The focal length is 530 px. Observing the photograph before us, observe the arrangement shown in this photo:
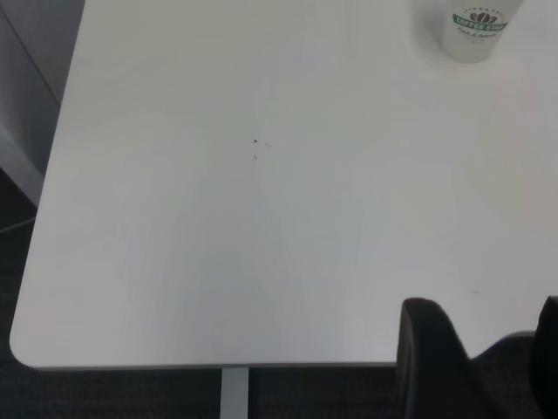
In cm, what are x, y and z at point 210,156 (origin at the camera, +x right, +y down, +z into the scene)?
(-7.9, -6.3, 56.8)

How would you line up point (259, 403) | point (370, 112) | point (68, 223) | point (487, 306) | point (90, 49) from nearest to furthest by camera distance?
point (487, 306), point (68, 223), point (370, 112), point (90, 49), point (259, 403)

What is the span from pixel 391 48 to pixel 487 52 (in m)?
0.108

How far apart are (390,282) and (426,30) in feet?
1.064

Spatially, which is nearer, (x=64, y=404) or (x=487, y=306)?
(x=487, y=306)

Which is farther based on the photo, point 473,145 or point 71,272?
point 473,145

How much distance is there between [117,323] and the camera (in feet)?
1.598

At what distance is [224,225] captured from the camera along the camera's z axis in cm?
53.0

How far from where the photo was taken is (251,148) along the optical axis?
572 mm

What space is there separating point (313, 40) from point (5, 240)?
1290mm

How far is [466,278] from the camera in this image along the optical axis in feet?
1.633

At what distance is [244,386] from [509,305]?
37.10 inches

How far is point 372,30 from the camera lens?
2.114 feet

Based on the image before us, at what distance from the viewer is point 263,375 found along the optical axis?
1.358 meters

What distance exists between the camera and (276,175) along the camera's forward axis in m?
0.556

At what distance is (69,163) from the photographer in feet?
1.865

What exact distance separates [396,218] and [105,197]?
295 millimetres

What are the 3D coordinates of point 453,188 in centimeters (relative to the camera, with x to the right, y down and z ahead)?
(17.1, -2.8, 54.3)

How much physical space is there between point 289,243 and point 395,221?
107mm

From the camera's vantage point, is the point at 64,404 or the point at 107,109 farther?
the point at 64,404

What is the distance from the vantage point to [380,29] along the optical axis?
645 millimetres

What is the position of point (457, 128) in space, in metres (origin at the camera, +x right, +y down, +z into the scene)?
(0.185, -0.093, 0.576)

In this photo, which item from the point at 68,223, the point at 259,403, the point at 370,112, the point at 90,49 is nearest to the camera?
the point at 68,223
